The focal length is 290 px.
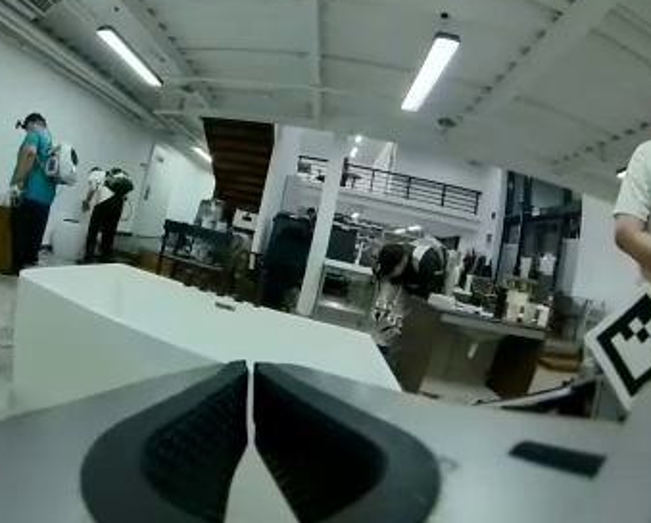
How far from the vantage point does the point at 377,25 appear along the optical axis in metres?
2.21

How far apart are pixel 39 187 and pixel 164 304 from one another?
209.3 cm

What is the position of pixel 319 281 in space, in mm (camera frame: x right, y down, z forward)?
(-77, 288, 4179)

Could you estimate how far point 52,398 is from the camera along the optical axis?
2.530 ft

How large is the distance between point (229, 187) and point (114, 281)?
486.7cm

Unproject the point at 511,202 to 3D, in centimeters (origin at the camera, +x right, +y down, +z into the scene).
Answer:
(587.5, -164.5, 867.4)

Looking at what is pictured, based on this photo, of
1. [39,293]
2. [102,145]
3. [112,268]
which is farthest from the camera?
[102,145]

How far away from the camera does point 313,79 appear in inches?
114.80

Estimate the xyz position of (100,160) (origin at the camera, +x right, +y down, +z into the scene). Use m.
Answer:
(-3.691, -1.650, 3.672)

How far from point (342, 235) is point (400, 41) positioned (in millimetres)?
2711

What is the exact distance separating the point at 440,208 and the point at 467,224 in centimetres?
112.0

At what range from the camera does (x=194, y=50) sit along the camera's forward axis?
272.8 cm

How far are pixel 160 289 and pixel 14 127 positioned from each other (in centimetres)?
329.4

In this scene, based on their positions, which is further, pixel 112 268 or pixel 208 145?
pixel 208 145

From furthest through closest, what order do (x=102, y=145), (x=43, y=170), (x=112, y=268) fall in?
(x=102, y=145), (x=43, y=170), (x=112, y=268)

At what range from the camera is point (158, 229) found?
5.78 m

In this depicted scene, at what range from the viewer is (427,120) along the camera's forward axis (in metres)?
4.00

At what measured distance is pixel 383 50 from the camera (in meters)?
2.58

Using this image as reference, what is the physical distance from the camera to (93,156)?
11.382ft

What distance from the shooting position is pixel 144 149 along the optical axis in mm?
4822

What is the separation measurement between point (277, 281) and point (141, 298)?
2.52m

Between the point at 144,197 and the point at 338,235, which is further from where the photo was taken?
the point at 144,197

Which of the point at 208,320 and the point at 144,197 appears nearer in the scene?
the point at 208,320
